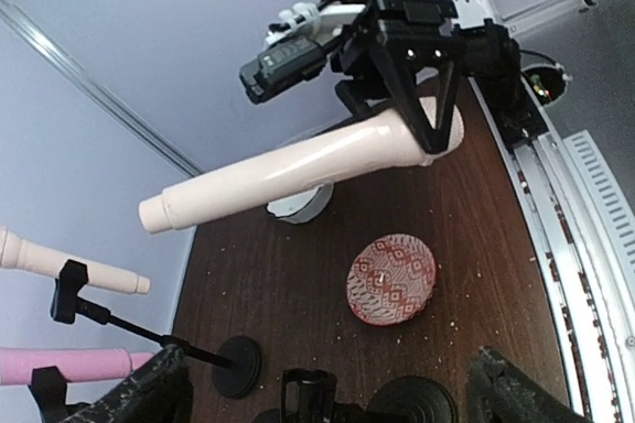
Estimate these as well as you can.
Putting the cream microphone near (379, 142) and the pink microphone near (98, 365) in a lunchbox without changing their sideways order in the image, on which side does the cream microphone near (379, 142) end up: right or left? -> Right
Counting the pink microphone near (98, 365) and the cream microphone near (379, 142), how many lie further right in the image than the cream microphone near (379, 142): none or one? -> None
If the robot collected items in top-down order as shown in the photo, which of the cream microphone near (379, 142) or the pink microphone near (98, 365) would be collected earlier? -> The cream microphone
